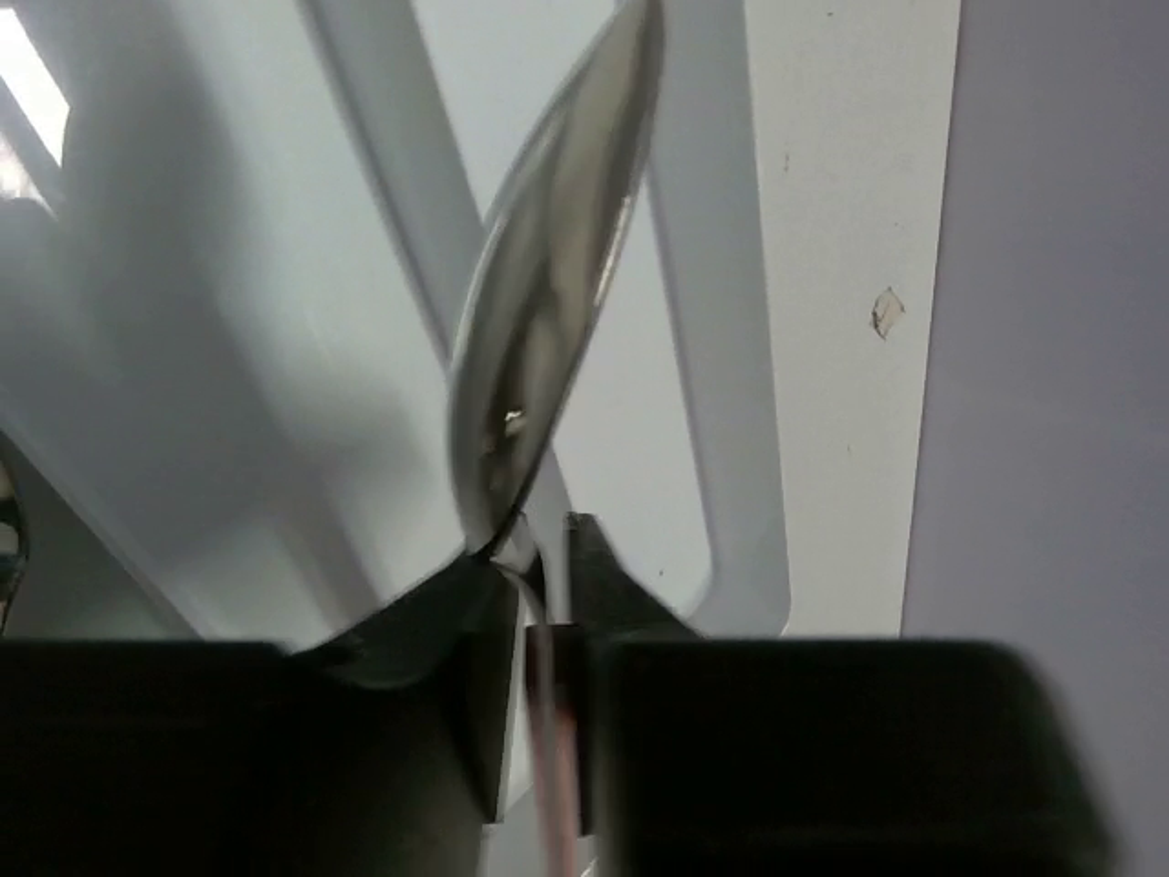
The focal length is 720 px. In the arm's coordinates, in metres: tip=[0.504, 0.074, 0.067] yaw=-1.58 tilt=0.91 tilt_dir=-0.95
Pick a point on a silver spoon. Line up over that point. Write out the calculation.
Silver spoon: pixel (558, 223)
Where the gripper would land: (421, 465)
Gap right in the image ≈ -0.016 m (measured parallel to the ground, though from here the point appears right of the landing spot)
Gap up in the image ≈ 0.063 m
Image right, in the arm's axes = (cos(yaw), sin(yaw)) = (cos(-1.58), sin(-1.58)) = (-0.009, -1.000)
Image up, in the arm's axes = (-sin(yaw), cos(yaw)) = (1.000, -0.009)
Move = gap right × image right + gap up × image up = -0.016 × (-0.009, -1.000) + 0.063 × (1.000, -0.009) = (0.063, 0.015) m
Goal = tip + move = (0.504, 0.074) + (0.063, 0.015) = (0.567, 0.089) m
Distance to move = √(0.063² + 0.015²) = 0.065 m
Lined up before the move (within 0.02 m)? 0.065 ≥ 0.02, so no
